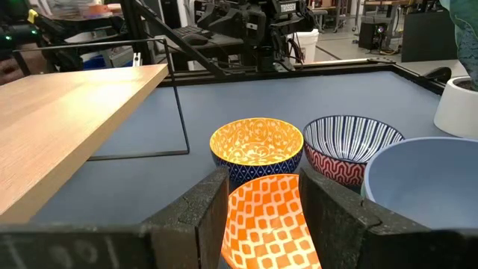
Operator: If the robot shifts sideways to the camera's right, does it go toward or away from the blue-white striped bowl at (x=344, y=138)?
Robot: toward
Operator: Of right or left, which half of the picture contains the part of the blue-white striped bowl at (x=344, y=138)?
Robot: right
